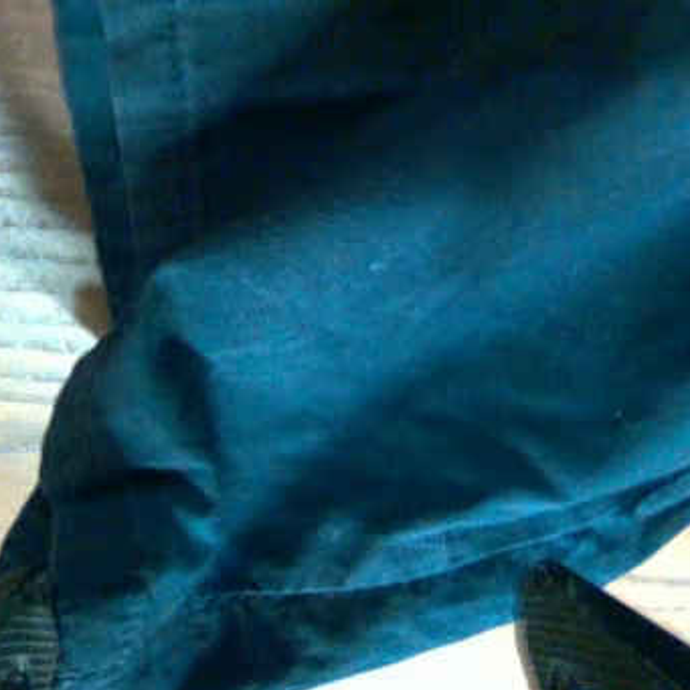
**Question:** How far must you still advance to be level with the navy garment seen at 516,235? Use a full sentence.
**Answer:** To be level with the navy garment seen at 516,235, the gripper must still advance 37 mm.

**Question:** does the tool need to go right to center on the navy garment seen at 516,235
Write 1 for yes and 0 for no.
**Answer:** 1

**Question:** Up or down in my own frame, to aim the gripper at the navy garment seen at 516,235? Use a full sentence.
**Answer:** For pointing at the navy garment seen at 516,235, the required vertical shift in the gripper frame is up.

